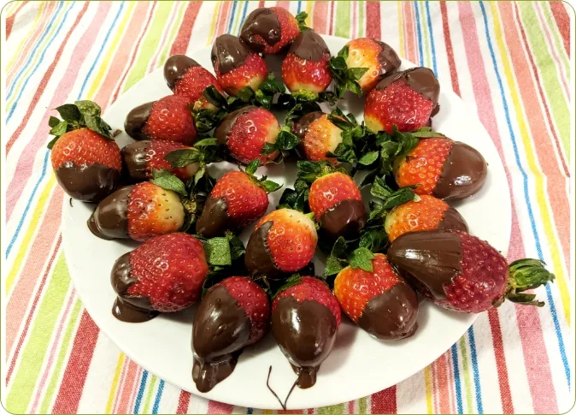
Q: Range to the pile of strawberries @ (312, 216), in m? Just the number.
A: 0.367
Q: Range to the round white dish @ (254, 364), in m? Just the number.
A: 0.348
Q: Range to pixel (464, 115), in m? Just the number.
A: 0.426
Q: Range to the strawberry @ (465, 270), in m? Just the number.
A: 0.327
